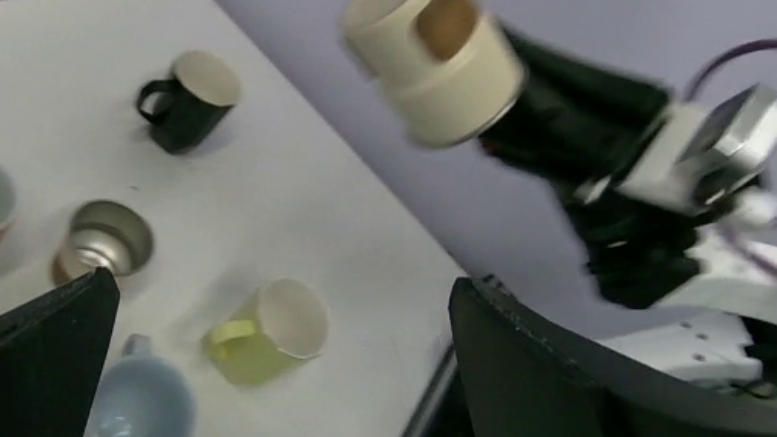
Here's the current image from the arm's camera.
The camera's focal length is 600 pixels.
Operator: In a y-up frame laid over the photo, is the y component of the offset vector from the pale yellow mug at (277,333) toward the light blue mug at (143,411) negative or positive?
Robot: Negative
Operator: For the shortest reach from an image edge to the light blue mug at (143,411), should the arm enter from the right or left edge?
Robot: Left
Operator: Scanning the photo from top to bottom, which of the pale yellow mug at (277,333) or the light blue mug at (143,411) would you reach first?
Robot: The pale yellow mug
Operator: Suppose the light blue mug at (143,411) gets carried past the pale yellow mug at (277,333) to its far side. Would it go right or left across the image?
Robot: Right
